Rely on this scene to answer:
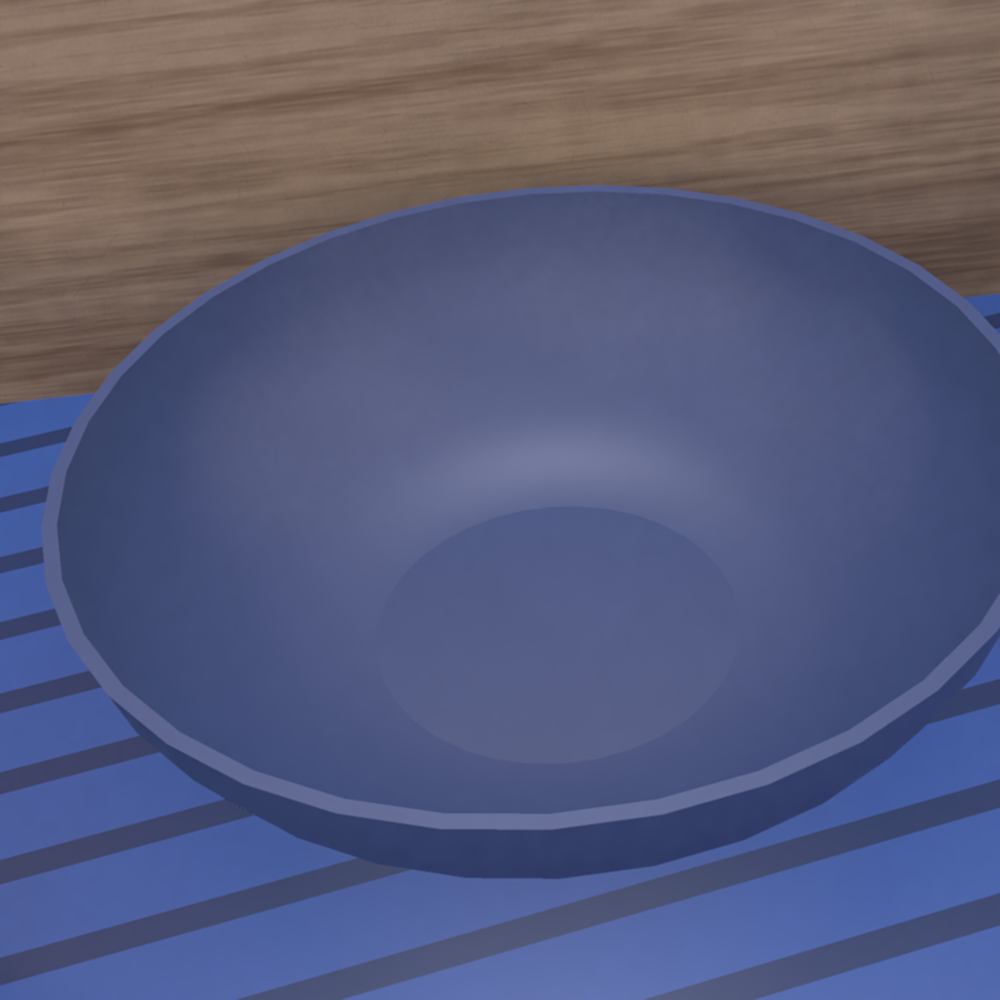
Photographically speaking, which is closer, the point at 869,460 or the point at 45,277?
the point at 869,460

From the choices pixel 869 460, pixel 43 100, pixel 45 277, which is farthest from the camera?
pixel 45 277

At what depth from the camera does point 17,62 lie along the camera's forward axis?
15.21 inches

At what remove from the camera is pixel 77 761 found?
1.131 ft

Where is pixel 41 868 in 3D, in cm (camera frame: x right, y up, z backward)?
(-9.1, -7.3, -32.4)

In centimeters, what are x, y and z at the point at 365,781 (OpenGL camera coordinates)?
(-2.6, -5.5, -32.1)

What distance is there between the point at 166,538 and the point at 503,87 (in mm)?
138

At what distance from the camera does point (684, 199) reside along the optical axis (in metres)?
0.387

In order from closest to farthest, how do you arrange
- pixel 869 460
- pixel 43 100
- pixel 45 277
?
pixel 869 460
pixel 43 100
pixel 45 277

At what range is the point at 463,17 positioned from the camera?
0.385 meters

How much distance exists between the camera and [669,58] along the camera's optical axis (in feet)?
1.294

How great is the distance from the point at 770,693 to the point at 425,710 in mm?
71

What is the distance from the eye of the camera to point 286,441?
0.385 meters

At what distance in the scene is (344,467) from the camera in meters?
0.389

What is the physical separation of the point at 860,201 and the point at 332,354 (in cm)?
14.3

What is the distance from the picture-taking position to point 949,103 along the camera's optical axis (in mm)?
406

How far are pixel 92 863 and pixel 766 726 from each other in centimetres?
13.6

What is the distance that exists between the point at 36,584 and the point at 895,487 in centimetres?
20.0

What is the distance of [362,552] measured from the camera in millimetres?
378

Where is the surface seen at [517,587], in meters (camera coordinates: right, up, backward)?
(0.004, -0.020, -0.367)

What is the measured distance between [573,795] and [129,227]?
193 mm

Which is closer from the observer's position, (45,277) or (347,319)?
(347,319)
